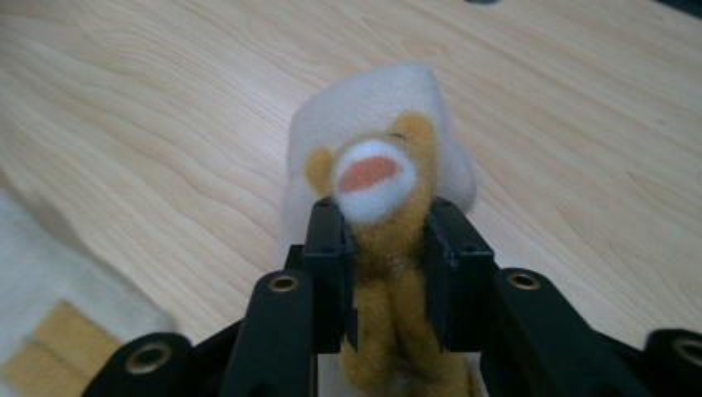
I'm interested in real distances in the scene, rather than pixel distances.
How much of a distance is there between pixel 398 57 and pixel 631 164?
0.174 metres

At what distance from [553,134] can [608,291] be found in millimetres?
105

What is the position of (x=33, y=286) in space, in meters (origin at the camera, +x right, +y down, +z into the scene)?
(-0.144, 0.040, 0.163)

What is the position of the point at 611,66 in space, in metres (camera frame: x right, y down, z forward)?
(0.200, -0.101, 0.274)

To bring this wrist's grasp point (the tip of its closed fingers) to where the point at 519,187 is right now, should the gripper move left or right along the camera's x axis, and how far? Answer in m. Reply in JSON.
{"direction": "right", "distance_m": 0.096}

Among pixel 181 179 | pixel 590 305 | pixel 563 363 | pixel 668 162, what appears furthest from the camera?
pixel 668 162

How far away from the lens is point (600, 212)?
0.217 m

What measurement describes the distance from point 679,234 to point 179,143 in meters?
0.309

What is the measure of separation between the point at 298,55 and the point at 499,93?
0.488 feet

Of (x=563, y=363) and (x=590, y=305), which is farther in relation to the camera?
(x=590, y=305)

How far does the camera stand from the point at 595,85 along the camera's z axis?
0.264 metres

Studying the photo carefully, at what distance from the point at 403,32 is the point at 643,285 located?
233mm

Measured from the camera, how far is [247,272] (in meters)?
0.191

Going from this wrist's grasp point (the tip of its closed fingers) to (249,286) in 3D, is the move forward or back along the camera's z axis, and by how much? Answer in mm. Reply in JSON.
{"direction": "forward", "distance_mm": 75}

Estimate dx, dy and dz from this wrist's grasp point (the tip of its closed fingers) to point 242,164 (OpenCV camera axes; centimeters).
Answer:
(-7.5, -2.7, 10.9)

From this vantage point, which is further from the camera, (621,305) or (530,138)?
(530,138)

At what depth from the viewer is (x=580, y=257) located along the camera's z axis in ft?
0.666

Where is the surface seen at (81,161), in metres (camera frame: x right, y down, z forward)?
(-0.164, -0.023, 0.218)

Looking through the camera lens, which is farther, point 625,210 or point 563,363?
point 625,210

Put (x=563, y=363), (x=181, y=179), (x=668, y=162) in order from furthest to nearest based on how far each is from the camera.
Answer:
(x=668, y=162), (x=181, y=179), (x=563, y=363)

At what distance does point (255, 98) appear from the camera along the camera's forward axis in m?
0.246

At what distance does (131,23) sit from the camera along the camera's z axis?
10.87 inches

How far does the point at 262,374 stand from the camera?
47 millimetres

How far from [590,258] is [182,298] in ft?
0.733

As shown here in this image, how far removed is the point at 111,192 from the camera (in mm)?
209

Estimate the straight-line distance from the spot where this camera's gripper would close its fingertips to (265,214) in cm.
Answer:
11.1

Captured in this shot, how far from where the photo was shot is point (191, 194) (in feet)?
0.692
